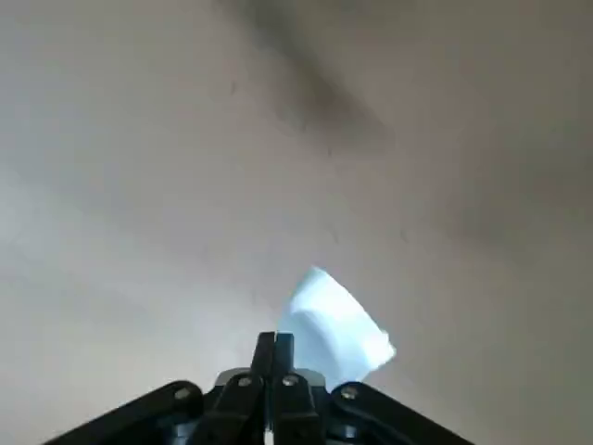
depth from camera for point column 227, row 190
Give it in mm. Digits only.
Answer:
266
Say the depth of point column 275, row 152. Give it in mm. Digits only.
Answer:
261
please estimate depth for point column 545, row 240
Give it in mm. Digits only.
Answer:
298
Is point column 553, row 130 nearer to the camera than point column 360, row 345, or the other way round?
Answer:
point column 360, row 345
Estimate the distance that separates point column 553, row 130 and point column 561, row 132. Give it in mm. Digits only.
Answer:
7
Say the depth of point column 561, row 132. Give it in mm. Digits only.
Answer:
272
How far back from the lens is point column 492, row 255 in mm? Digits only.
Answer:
299
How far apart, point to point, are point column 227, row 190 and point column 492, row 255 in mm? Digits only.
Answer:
223
